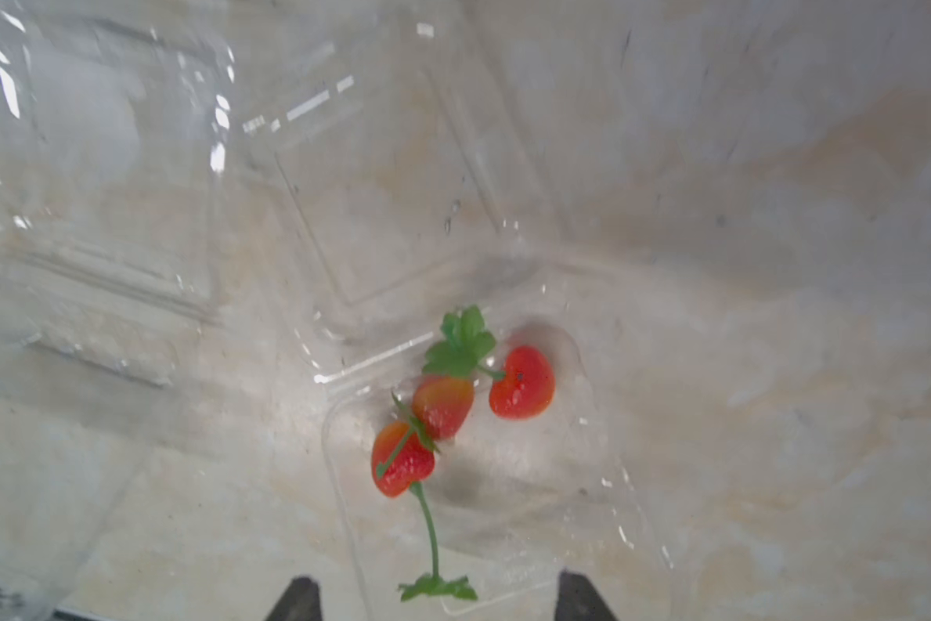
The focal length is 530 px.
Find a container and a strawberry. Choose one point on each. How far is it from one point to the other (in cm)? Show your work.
Container: pixel (412, 224), depth: about 19.5 cm
Strawberry: pixel (521, 393), depth: about 18.8 cm
Offset across the image: about 6.9 cm
Depth offset = 19.5 - 18.8 = 0.7 cm
Total distance = sqrt(offset across the image^2 + depth offset^2) = sqrt(6.9^2 + 0.7^2) = 6.9 cm
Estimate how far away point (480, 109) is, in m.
0.185
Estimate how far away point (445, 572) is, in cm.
21.9
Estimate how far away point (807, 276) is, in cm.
18.1
